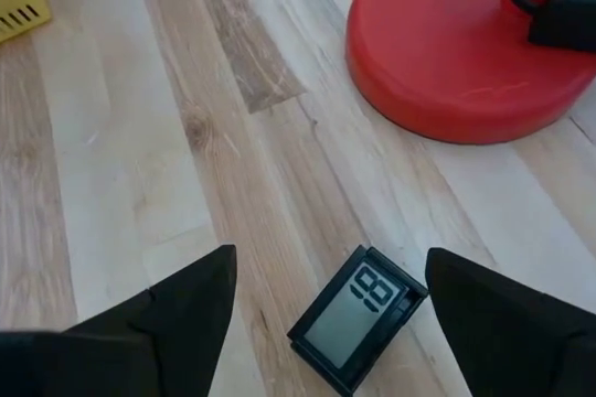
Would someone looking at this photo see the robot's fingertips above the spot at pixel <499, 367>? Yep.
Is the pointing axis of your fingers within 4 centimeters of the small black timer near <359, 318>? Nope.
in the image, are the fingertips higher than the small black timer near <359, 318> Yep.
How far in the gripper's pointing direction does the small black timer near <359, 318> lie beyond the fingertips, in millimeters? About 43 millimeters, forward only.
